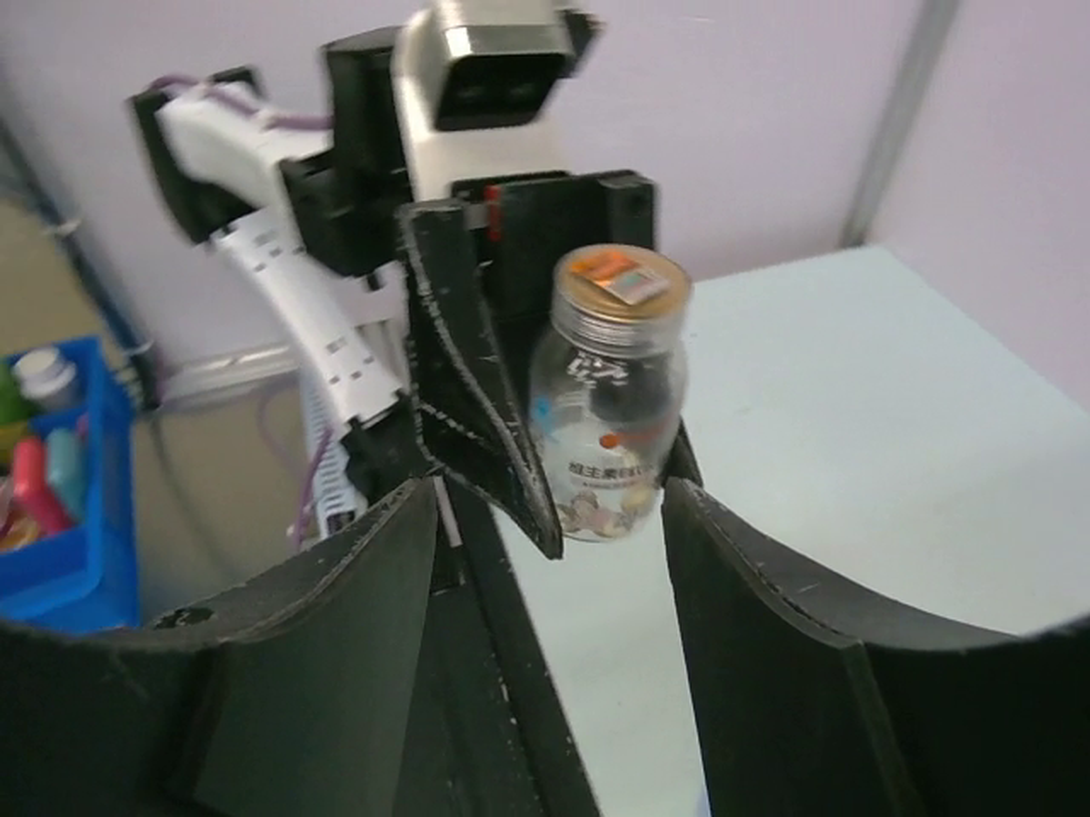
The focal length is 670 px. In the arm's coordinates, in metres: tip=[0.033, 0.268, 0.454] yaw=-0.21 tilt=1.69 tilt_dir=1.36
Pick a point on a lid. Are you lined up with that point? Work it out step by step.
Lid: pixel (622, 297)
Spot straight below the gripper: below the picture
Gap right in the picture ≈ 0.021 m
Gap up in the picture ≈ 0.063 m
Picture right, in the arm's axes = (cos(yaw), sin(yaw)) = (cos(-0.21), sin(-0.21)) = (0.978, -0.208)
Picture up, in the arm's axes = (-sin(yaw), cos(yaw)) = (0.208, 0.978)
Move = gap right * picture right + gap up * picture up = 0.021 * (0.978, -0.208) + 0.063 * (0.208, 0.978) = (0.034, 0.057) m
Target = tip + move = (0.033, 0.268) + (0.034, 0.057) = (0.067, 0.325) m
Length of the move = sqrt(0.034^2 + 0.057^2) = 0.066 m
Lined up (within 0.02 m)? 0.066 >= 0.02, so no
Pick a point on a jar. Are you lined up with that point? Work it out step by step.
Jar: pixel (607, 370)
Spot straight below the gripper: below the picture
Gap right in the picture ≈ 0.017 m
Gap up in the picture ≈ 0.053 m
Picture right, in the arm's axes = (cos(yaw), sin(yaw)) = (cos(-0.21), sin(-0.21)) = (0.978, -0.208)
Picture up, in the arm's axes = (-sin(yaw), cos(yaw)) = (0.208, 0.978)
Move = gap right * picture right + gap up * picture up = 0.017 * (0.978, -0.208) + 0.053 * (0.208, 0.978) = (0.028, 0.048) m
Target = tip + move = (0.033, 0.268) + (0.028, 0.048) = (0.061, 0.316) m
Length of the move = sqrt(0.028^2 + 0.048^2) = 0.056 m
Lined up (within 0.02 m)? 0.056 >= 0.02, so no
